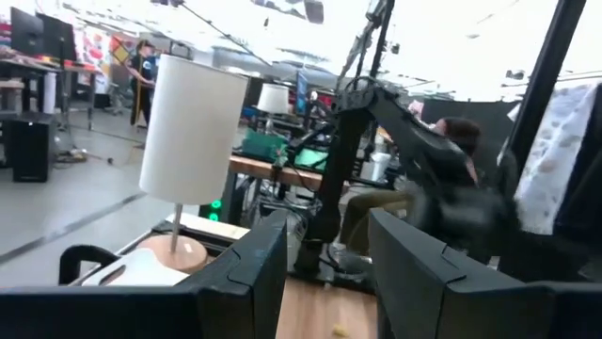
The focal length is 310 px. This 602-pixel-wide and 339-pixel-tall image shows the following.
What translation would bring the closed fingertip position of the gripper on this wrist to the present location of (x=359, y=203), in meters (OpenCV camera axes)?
(0.329, 0.171, 1.709)

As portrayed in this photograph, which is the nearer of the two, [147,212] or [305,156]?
[305,156]

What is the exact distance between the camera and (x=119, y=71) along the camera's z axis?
5.25 m

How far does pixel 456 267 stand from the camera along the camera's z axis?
0.210ft

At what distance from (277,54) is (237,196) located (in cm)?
367.4

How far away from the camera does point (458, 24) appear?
420.0 centimetres

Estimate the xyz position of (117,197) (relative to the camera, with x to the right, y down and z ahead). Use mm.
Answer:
(-1832, 249, 2982)

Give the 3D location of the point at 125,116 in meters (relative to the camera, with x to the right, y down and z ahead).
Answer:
(-3.400, -1.066, 5.800)

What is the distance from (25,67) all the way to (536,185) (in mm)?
5072

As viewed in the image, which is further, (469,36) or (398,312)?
(469,36)

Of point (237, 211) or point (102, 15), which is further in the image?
point (102, 15)

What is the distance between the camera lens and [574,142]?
76.69 inches

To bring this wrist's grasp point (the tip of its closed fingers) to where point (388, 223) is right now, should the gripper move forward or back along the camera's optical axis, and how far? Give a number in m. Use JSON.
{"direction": "back", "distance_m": 0.018}

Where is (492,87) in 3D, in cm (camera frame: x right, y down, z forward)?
(261.5, -117.0, 416.7)

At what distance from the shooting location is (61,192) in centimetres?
282.1

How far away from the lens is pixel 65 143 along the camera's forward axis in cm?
382.4

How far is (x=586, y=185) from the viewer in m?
1.83

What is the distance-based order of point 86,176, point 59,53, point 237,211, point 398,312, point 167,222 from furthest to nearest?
point 59,53 > point 86,176 > point 237,211 > point 167,222 > point 398,312

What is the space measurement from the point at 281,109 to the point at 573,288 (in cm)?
255.9

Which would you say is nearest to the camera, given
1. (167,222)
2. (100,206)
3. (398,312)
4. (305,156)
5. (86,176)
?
(398,312)

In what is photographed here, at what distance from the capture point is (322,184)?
2.219 feet

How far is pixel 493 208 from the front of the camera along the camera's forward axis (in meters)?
0.34

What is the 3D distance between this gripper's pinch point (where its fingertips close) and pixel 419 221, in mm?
318

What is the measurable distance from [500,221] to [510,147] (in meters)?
0.35

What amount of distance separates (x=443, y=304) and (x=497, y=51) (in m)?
5.02

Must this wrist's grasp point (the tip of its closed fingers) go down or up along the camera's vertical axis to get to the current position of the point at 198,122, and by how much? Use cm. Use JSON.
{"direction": "up", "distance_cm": 10.2}

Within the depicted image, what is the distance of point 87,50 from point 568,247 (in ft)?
21.81
